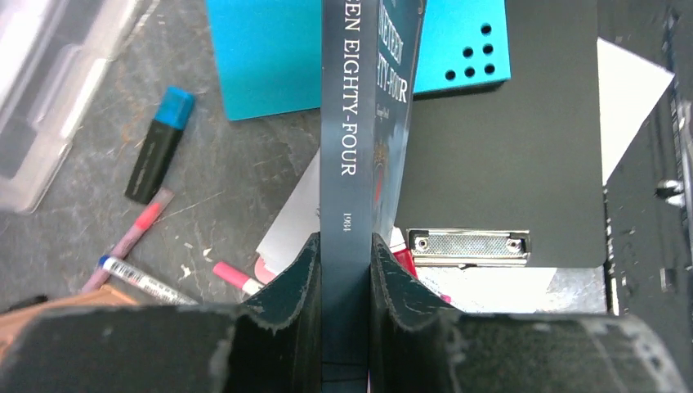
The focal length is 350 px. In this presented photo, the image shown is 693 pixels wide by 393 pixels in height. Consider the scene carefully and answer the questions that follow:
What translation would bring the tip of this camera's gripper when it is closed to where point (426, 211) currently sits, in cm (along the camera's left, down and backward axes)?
(-6.3, -0.7, -14.1)

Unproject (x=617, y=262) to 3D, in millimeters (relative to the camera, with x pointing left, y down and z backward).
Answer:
(-215, 52, -283)

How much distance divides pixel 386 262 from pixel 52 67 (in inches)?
13.04

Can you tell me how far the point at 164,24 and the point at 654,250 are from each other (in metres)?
0.464

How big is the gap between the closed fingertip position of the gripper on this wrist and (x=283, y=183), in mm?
170

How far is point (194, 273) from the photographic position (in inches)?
12.12

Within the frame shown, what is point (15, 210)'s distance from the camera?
31.0 cm

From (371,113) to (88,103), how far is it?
13.36 inches

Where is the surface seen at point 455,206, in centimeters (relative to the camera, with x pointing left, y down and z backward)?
(-8.5, 0.7, -28.9)

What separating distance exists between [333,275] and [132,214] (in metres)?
0.290

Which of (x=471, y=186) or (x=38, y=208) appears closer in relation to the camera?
(x=471, y=186)

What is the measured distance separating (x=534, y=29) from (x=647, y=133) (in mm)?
125

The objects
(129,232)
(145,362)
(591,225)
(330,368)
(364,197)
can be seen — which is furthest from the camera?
(129,232)

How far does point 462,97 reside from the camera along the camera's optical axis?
294 millimetres

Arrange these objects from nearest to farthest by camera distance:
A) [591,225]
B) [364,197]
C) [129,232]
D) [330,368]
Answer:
[330,368] → [364,197] → [591,225] → [129,232]

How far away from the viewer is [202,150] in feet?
1.029

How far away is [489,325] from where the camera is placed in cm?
3.4

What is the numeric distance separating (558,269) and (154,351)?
1.044ft

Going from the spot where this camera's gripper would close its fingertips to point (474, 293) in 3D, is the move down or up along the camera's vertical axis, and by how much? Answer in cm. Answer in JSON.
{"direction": "down", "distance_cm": 5.9}

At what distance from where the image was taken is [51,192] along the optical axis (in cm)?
32.2

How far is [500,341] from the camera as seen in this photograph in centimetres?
3.3

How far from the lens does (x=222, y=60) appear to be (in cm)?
29.5

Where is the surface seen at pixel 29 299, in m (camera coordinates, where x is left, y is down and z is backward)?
(0.291, 0.092, -0.316)

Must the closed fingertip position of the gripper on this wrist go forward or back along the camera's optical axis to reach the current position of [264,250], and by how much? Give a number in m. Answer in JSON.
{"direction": "forward", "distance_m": 0.146}

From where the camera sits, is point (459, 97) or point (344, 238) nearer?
point (344, 238)

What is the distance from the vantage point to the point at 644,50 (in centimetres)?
28.8

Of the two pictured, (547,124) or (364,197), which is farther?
(547,124)
